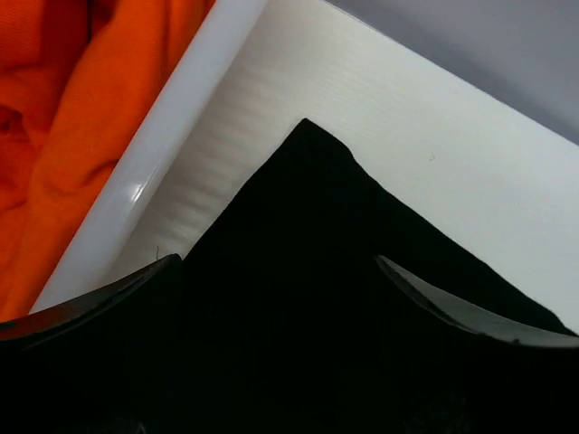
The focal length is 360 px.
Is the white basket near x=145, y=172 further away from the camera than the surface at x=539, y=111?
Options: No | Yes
No
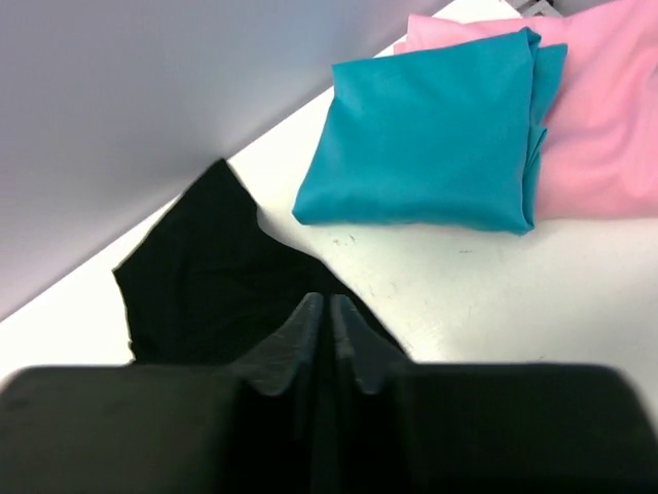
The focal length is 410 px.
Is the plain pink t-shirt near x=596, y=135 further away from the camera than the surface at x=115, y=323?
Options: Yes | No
No
